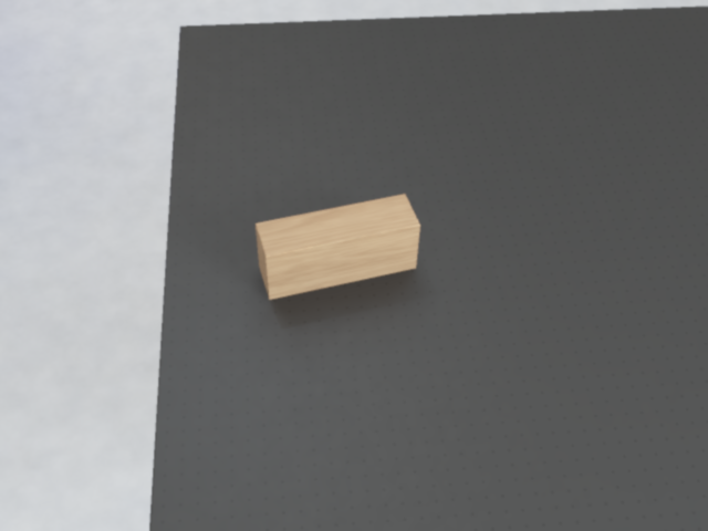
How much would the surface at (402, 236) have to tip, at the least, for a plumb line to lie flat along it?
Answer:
approximately 0 deg
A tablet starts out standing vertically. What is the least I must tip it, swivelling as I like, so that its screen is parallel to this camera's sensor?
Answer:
approximately 48 deg
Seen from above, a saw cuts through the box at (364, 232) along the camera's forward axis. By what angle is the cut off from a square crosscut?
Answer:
approximately 17 deg
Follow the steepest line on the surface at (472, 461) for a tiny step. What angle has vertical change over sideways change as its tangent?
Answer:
approximately 0 deg
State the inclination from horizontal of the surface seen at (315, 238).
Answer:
approximately 0 deg
